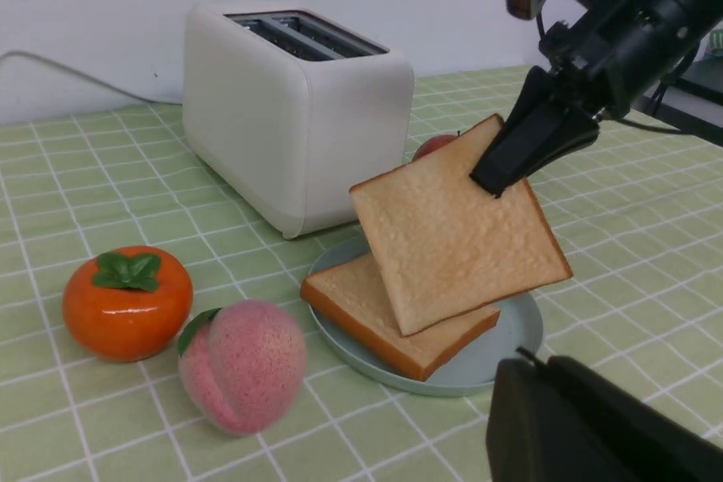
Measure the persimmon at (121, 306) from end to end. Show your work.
Physical size ≈ 8.5 cm
Edges: (85, 348), (169, 254)
Size in pixels = √((169 - 85)² + (348 - 254)²) = 126 px
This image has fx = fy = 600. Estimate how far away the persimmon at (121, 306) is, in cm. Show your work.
Depth = focal length × physical size / size in pixels = 600 × 8.5 / 126 = 40.5 cm
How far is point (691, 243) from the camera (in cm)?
62.9
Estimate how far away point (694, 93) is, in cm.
112.0
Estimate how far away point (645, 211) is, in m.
0.678
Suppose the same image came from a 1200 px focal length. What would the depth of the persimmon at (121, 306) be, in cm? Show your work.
Depth = focal length × physical size / size in pixels = 1200 × 8.5 / 126 = 81.0 cm
